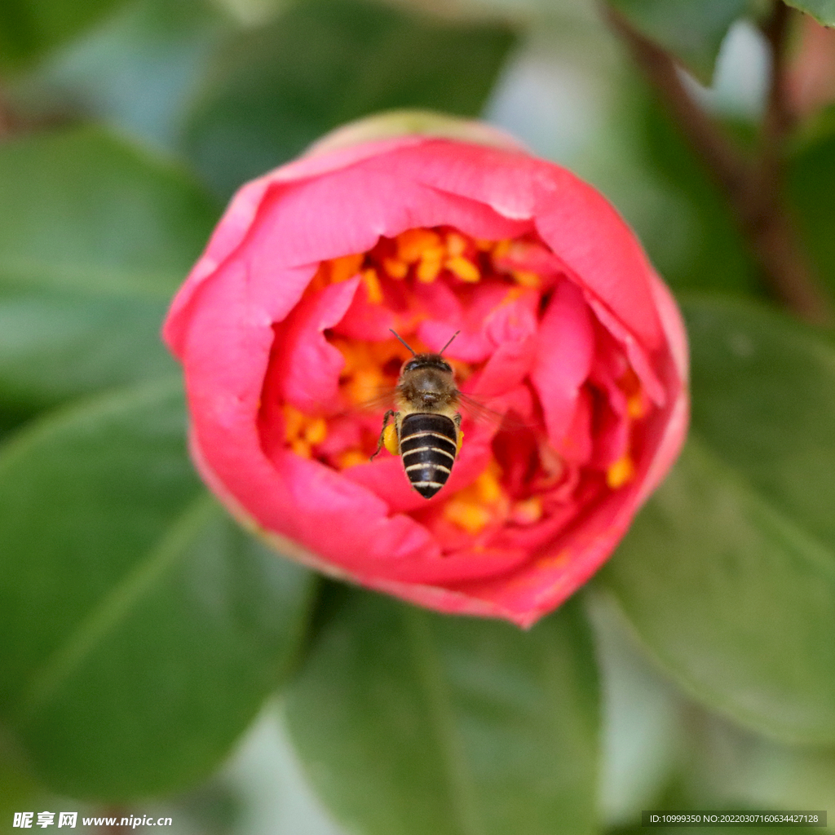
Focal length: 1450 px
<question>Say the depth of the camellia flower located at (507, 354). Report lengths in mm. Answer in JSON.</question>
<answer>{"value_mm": 127}</answer>
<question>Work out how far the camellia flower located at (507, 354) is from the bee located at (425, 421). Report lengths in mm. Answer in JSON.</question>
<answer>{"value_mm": 9}</answer>
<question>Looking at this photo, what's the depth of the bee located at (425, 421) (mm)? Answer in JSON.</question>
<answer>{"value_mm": 126}</answer>
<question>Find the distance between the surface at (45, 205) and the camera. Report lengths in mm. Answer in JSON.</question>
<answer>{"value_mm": 156}</answer>
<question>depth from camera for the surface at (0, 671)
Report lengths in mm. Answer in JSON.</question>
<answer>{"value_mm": 145}</answer>
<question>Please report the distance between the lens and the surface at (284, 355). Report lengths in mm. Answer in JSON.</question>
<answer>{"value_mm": 126}</answer>
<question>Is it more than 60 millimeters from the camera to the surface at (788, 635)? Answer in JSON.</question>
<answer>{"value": true}</answer>
